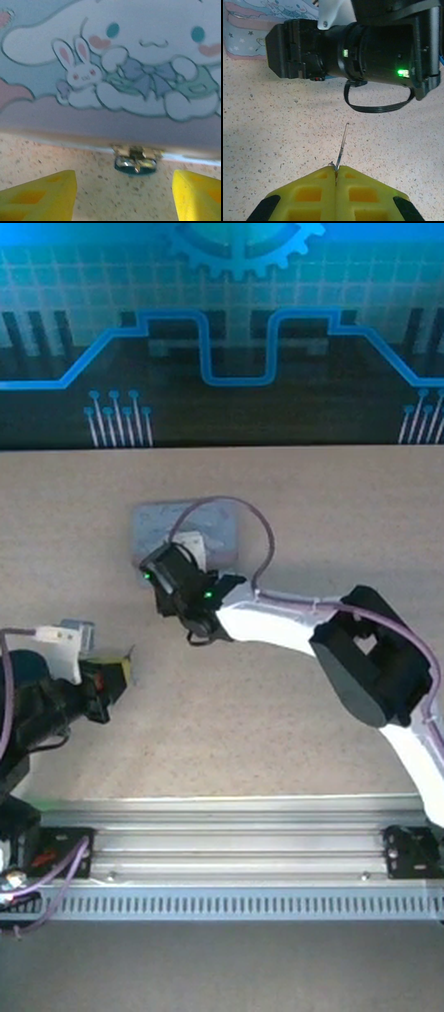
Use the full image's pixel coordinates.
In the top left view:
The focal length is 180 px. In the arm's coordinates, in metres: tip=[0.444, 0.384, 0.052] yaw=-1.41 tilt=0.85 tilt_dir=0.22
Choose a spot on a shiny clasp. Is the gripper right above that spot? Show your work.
Shiny clasp: pixel (137, 151)
Going straight down, the gripper lands at: (127, 181)
Error right in the picture ≈ 0.008 m
Error up in the picture ≈ 0.010 m
Picture right, in the arm's axes = (cos(yaw), sin(yaw)) = (cos(-1.41), sin(-1.41)) = (0.160, -0.987)
Picture up, in the arm's axes = (-sin(yaw), cos(yaw)) = (0.987, 0.160)
Move = error right · picture right + error up · picture up = 0.008 · (0.160, -0.987) + 0.010 · (0.987, 0.160) = (0.011, -0.006) m
Target = tip + move = (0.444, 0.384) + (0.011, -0.006) = (0.455, 0.378) m
Length of the move = √(0.011² + (-0.006)²) = 0.013 m
Lined up (within 0.02 m)? 0.013 < 0.02, so yes
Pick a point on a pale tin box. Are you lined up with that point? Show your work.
Pale tin box: pixel (120, 69)
Going straight down, the gripper lands at: (127, 181)
Error right in the picture ≈ 0.002 m
Error up in the picture ≈ 0.038 m
Picture right, in the arm's axes = (cos(yaw), sin(yaw)) = (cos(-1.41), sin(-1.41)) = (0.160, -0.987)
Picture up, in the arm's axes = (-sin(yaw), cos(yaw)) = (0.987, 0.160)
Move = error right · picture right + error up · picture up = 0.002 · (0.160, -0.987) + 0.038 · (0.987, 0.160) = (0.038, 0.004) m
Target = tip + move = (0.444, 0.384) + (0.038, 0.004) = (0.482, 0.388) m
Length of the move = √(0.038² + 0.004²) = 0.038 m
Lined up (within 0.02 m)? 0.038 ≥ 0.02, so no
